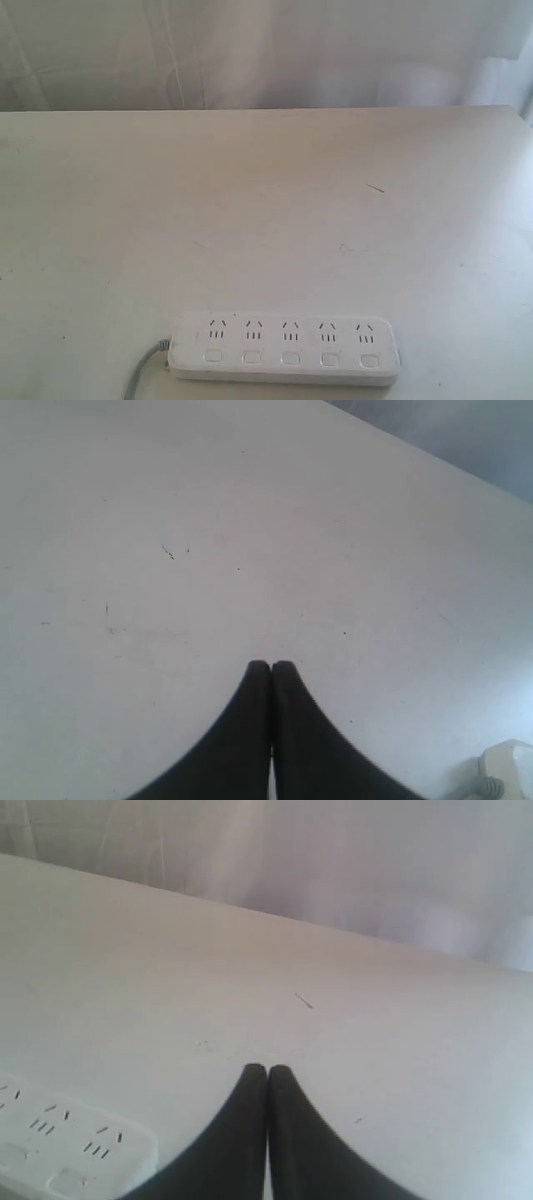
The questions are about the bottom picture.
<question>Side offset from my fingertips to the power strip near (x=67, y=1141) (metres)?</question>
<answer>left: 0.11</answer>
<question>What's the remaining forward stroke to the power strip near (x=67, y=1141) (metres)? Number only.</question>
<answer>0.08</answer>
